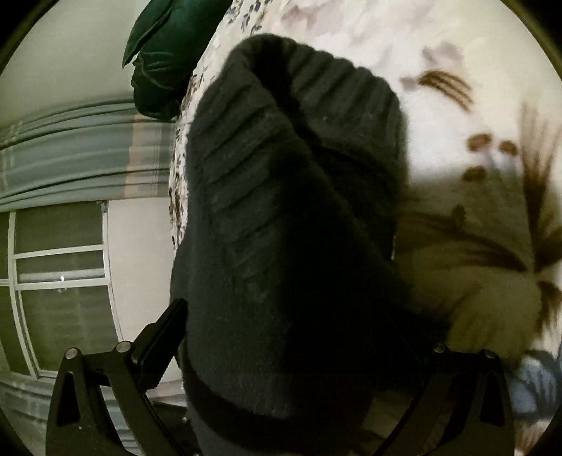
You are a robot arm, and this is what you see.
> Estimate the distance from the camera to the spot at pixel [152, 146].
1.16 metres
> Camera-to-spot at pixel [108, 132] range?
0.99 metres
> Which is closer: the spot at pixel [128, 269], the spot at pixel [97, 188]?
the spot at pixel [97, 188]
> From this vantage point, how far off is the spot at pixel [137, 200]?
1.21 metres
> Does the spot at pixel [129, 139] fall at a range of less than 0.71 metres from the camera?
no
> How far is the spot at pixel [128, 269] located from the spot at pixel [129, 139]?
0.88 metres
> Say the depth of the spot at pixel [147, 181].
1.13 metres
